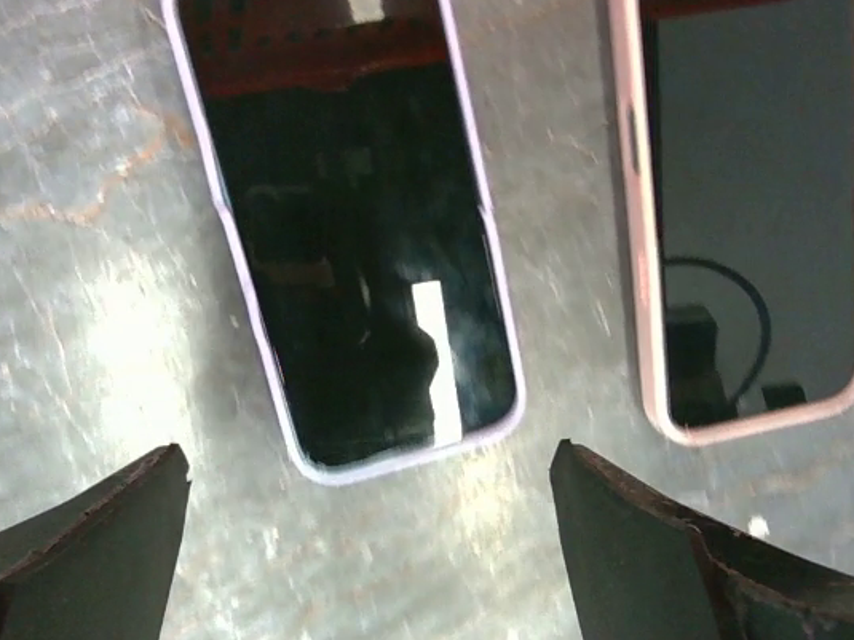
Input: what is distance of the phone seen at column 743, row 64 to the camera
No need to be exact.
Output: ~20 cm.
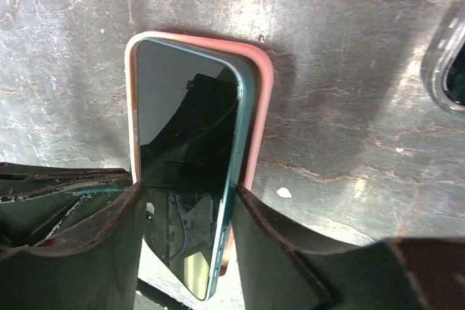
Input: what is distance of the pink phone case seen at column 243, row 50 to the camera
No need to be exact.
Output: ~12 cm.
